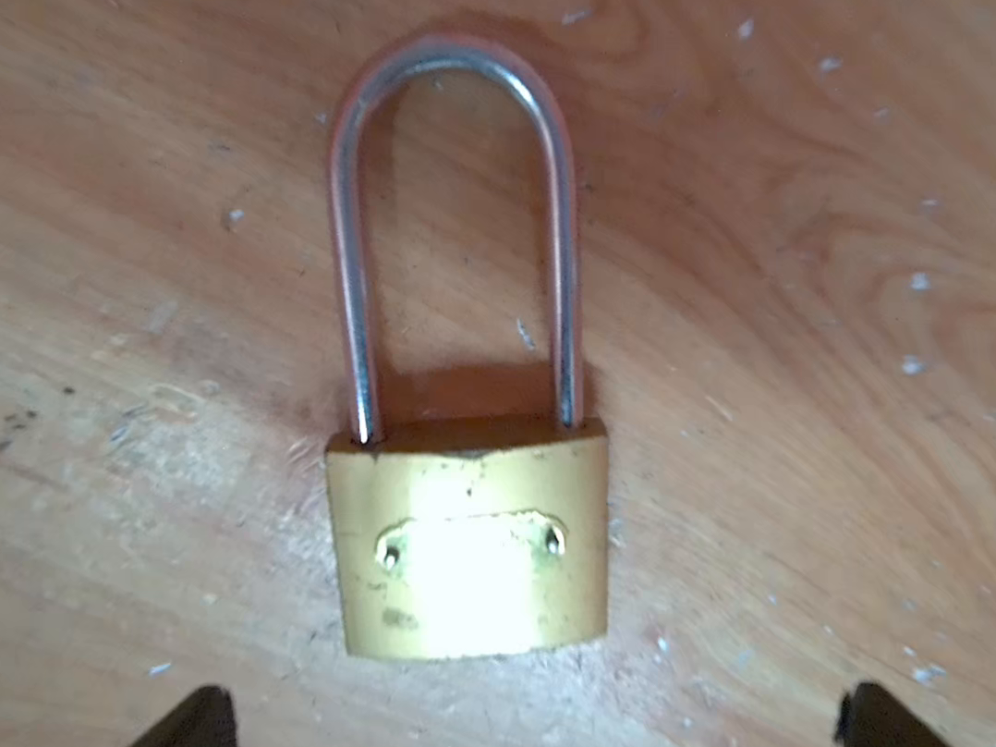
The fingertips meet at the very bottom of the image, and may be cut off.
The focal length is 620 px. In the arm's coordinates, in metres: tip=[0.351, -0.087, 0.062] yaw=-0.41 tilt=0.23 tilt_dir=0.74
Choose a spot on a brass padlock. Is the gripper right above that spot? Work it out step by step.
Brass padlock: at (471, 505)
Spot straight below the gripper: (508, 577)
Offset right in the image ≈ -0.007 m
Offset up in the image ≈ 0.016 m
Image right, in the arm's axes = (cos(yaw), sin(yaw)) = (cos(-0.41), sin(-0.41)) = (0.917, -0.399)
Image up, in the arm's axes = (-sin(yaw), cos(yaw)) = (0.399, 0.917)
Move = offset right * image right + offset up * image up = -0.007 * (0.917, -0.399) + 0.016 * (0.399, 0.917) = (0.000, 0.017) m
Goal = tip + move = (0.351, -0.087) + (0.000, 0.017) = (0.351, -0.070) m
Distance to move = sqrt(0.000^2 + 0.017^2) = 0.017 m
Lined up (within 0.02 m)? 0.017 < 0.02, so yes
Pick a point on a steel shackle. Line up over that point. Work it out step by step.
Steel shackle: at (421, 54)
Spot straight below the gripper: (508, 577)
Offset right in the image ≈ -0.014 m
Offset up in the image ≈ 0.095 m
Image right, in the arm's axes = (cos(yaw), sin(yaw)) = (cos(-0.41), sin(-0.41)) = (0.917, -0.399)
Image up, in the arm's axes = (-sin(yaw), cos(yaw)) = (0.399, 0.917)
Move = offset right * image right + offset up * image up = -0.014 * (0.917, -0.399) + 0.095 * (0.399, 0.917) = (0.025, 0.093) m
Goal = tip + move = (0.351, -0.087) + (0.025, 0.093) = (0.376, 0.006) m
Distance to move = sqrt(0.025^2 + 0.093^2) = 0.096 m
Lined up to begin with (within 0.02 m)? 0.096 >= 0.02, so no
